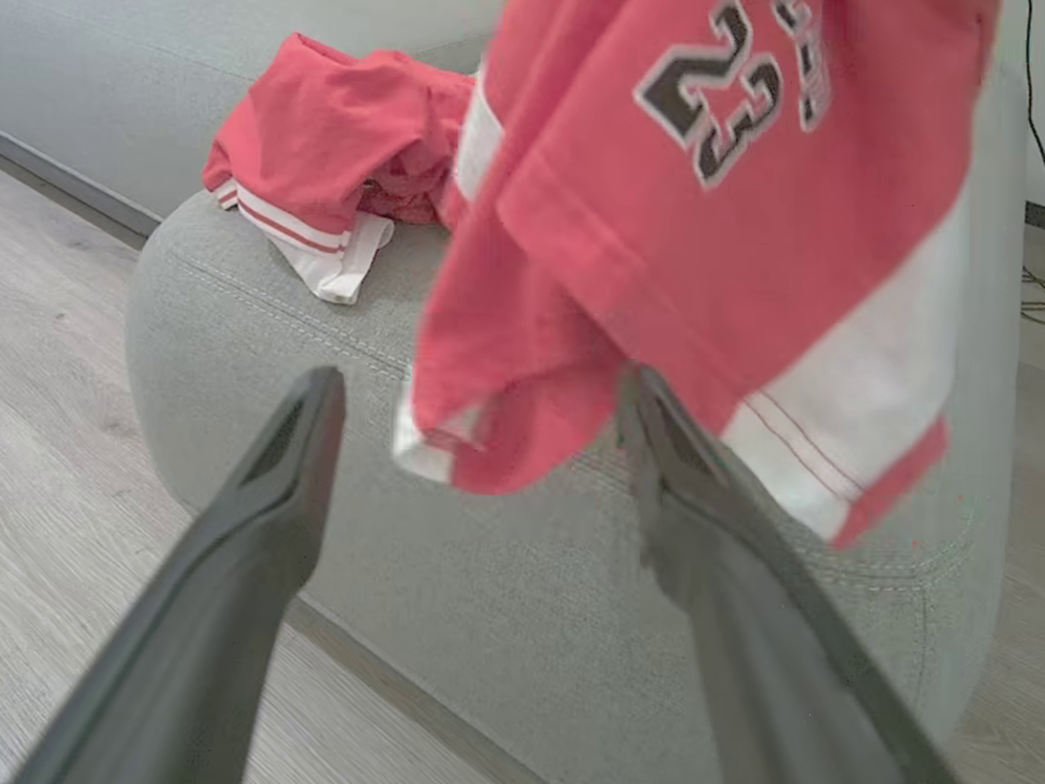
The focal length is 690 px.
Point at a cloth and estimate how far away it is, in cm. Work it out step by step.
Position in the image: (329, 162)
Edges: (275, 243), (412, 60)
Span in the image = sqrt((412 - 275)^2 + (243 - 60)^2) = 229 px
Physical span: about 13.2 cm
Distance = focal length * physical span / span in the image = 690 * 13.2 / 229 = 39.8 cm
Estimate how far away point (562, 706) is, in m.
0.375
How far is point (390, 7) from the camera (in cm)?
93.9
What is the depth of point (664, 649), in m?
0.324
